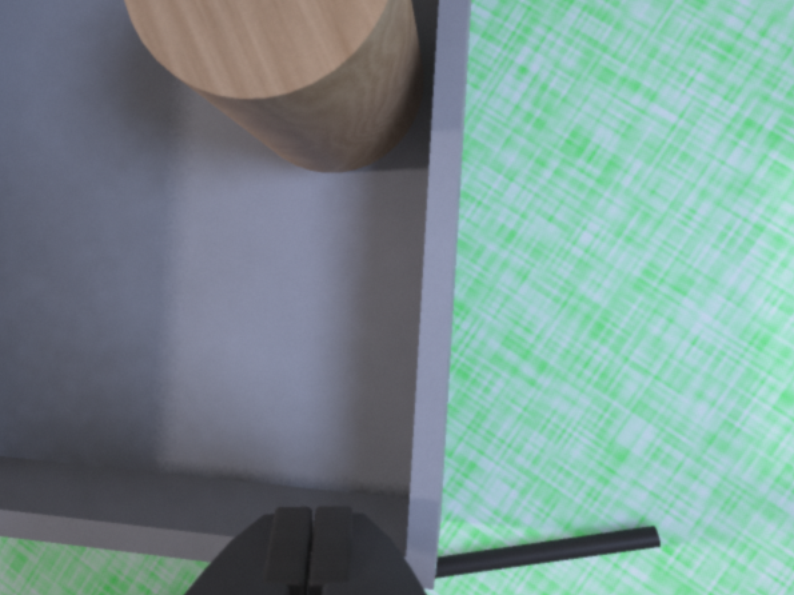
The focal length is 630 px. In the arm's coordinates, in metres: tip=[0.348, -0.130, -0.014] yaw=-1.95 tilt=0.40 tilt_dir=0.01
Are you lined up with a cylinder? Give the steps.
Cylinder: at (291, 55)
Where the gripper would land: (353, 462)
Gap right in the picture ≈ 0.001 m
Gap up in the picture ≈ 0.086 m
Picture right, in the arm's axes = (cos(yaw), sin(yaw)) = (cos(-1.95), sin(-1.95)) = (-0.370, -0.929)
Picture up, in the arm's axes = (-sin(yaw), cos(yaw)) = (0.929, -0.370)
Move = gap right × picture right + gap up × picture up = 0.001 × (-0.370, -0.929) + 0.086 × (0.929, -0.370) = (0.080, -0.033) m
Target = tip + move = (0.348, -0.130) + (0.080, -0.033) = (0.428, -0.163) m
Distance to move = √(0.080² + (-0.033)²) = 0.087 m
Lined up (within 0.02 m)? 0.087 ≥ 0.02, so no
